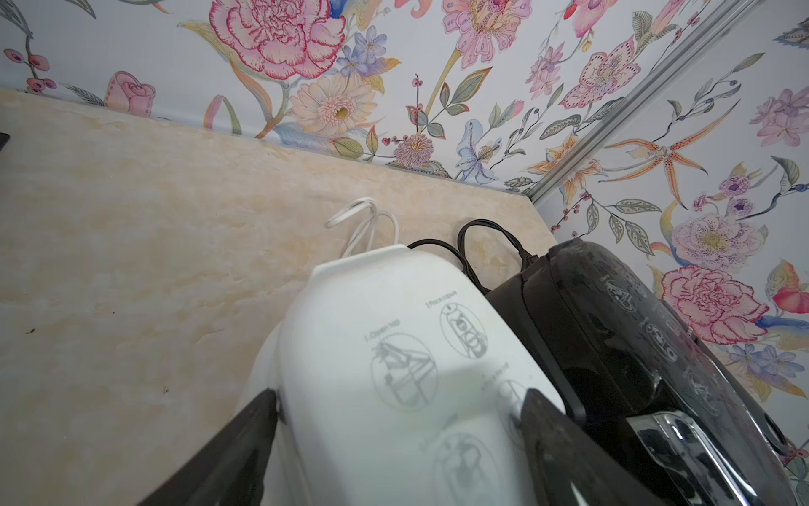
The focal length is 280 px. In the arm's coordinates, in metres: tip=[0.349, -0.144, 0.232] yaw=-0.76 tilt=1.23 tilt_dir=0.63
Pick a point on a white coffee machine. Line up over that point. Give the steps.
White coffee machine: pixel (394, 350)
Going straight down, the gripper lands at: (401, 407)
Gap right in the image ≈ -0.008 m
Gap up in the image ≈ 0.013 m
Image right, in the arm's axes = (cos(yaw), sin(yaw)) = (cos(-0.76), sin(-0.76)) = (0.725, -0.689)
Image up, in the arm's axes = (-sin(yaw), cos(yaw)) = (0.689, 0.725)
Move = gap right · image right + gap up · image up = -0.008 · (0.725, -0.689) + 0.013 · (0.689, 0.725) = (0.003, 0.015) m
Target = tip + move = (0.349, -0.144) + (0.003, 0.015) = (0.352, -0.129) m
Distance to move = √(0.003² + 0.015²) = 0.015 m
Lined up before moving (within 0.02 m)? 0.015 < 0.02, so yes
